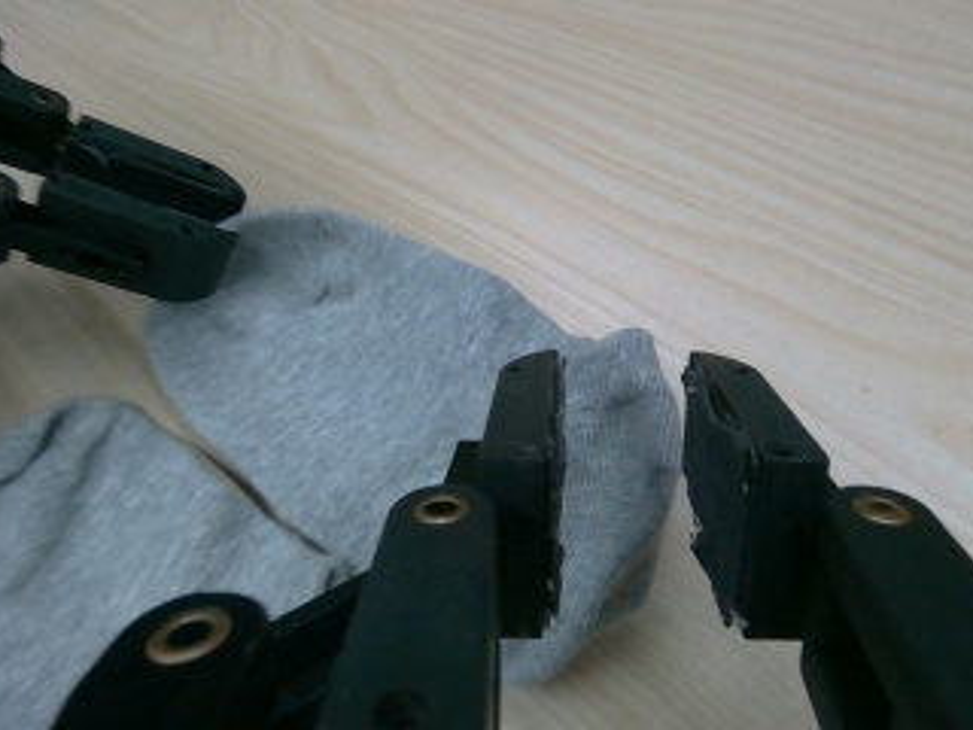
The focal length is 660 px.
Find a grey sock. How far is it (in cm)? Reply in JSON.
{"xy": [329, 366], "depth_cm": 17.4}
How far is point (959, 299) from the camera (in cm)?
17.2
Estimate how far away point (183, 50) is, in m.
0.27
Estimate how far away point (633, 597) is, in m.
0.14
